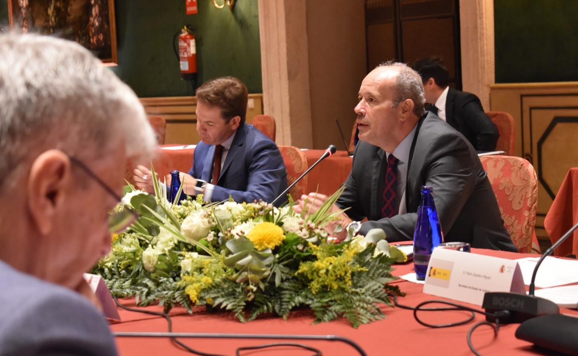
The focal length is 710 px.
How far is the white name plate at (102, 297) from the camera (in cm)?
154.7
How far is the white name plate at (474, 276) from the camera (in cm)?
156.3
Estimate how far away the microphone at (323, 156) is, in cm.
238.3
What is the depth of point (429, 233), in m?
1.81
